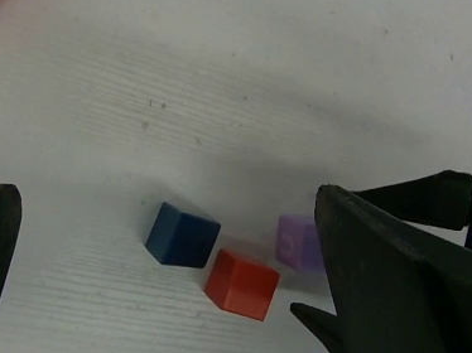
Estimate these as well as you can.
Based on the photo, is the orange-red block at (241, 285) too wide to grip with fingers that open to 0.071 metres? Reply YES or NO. NO.
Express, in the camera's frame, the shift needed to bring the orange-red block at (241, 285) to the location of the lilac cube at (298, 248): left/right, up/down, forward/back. Right 0.036 metres, up 0.017 metres, forward 0.018 metres.
